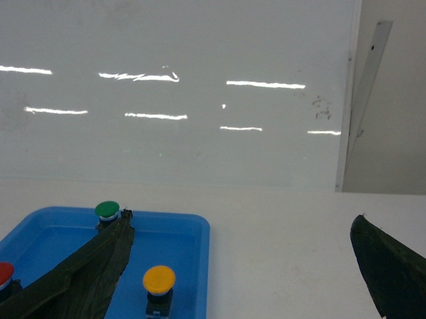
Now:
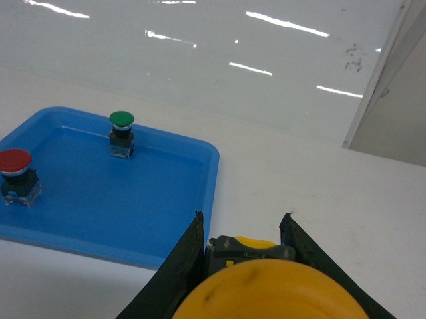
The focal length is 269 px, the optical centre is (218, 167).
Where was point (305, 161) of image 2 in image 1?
[300, 213]
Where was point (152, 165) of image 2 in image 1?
[144, 249]
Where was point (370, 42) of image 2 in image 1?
[331, 93]
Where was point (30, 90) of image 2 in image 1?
[23, 194]
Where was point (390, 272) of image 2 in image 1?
out of view
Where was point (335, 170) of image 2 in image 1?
[332, 217]
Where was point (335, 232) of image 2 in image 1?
[346, 287]
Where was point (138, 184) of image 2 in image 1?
[129, 273]
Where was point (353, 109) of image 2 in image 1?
[335, 153]
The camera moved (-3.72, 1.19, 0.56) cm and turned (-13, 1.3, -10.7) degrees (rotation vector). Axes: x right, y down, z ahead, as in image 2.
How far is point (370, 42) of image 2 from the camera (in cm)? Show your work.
Match in image 1: (331, 93)
Lens distortion: small
Corrected for the turn = (331, 93) rotated by (13, -1.3, 10.7) degrees = (352, 48)
Disparity in x = 352 − 370 = -18 px
Pixels from centre = 352 − 218 = 134 px
Depth = (focal length × move right − pixels from centre × move ahead) ÷ disparity = (269 × (-3.72) − 134 × 0.56) ÷ (-18) = (-1000.68 − 75.04) ÷ (-18) = -1075.72 ÷ (-18) = 59.8 cm
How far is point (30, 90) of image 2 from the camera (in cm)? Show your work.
Match in image 1: (23, 194)
Lens distortion: small
Corrected for the turn = (23, 194) rotated by (13, -1.3, 10.7) degrees = (14, 94)
Disparity in x = 14 − 30 = -16 px
Pixels from centre = 14 − 218 = -204 px
Depth = (focal length × move right − pixels from centre × move ahead) ÷ disparity = (269 × (-3.72) − (-204) × 0.56) ÷ (-16) = (-1000.68 − (-114.24)) ÷ (-16) = -886.44 ÷ (-16) = 55.4 cm
